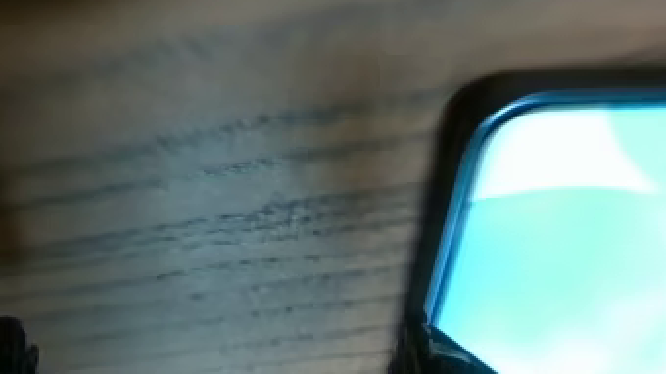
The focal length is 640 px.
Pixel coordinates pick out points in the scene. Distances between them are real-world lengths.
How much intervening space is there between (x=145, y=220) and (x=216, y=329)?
0.029 metres

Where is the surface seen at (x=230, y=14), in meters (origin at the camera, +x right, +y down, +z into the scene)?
(-0.014, -0.023, 0.082)

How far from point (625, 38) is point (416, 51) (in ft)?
0.104

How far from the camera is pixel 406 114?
0.099 m

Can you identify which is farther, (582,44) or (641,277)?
(641,277)

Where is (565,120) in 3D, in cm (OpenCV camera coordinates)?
(3.2, -1.0, 9.6)

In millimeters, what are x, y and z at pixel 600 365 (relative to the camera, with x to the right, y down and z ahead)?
(49, 33, 134)

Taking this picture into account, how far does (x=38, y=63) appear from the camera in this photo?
79mm

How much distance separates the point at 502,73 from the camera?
9.9 centimetres

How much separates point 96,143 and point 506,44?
0.200ft

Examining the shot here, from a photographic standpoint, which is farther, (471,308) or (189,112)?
(471,308)

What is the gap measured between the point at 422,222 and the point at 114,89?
56 millimetres

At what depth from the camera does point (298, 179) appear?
10.1 cm

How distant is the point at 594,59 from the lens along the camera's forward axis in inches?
3.98

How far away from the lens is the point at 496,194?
0.333 ft

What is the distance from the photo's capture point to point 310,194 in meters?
0.104

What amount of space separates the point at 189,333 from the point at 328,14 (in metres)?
0.064

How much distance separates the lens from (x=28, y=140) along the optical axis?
8.5 centimetres

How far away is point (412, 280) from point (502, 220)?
0.075ft

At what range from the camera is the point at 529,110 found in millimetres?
96

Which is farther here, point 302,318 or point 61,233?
point 302,318
